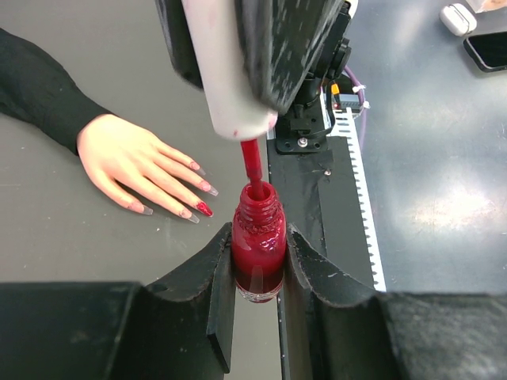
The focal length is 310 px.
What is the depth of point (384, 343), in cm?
3.4
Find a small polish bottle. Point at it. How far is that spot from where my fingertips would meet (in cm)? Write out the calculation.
Where the fingertips would meet: at (259, 230), depth: about 14.9 cm
Small polish bottle: at (259, 229), depth: about 10.1 cm
Ahead = object depth - fingertip depth = 10.1 - 14.9 = -4.8 cm
Right of the fingertips: about 0.0 cm
Down from the fingertips: about -0.7 cm
Total distance = sqrt(ahead^2 + right^2 + down^2) = sqrt((-4.8)^2 + 0.0^2 + (-0.7)^2) = 4.9 cm
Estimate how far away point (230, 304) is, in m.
0.115
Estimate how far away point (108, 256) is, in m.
0.337
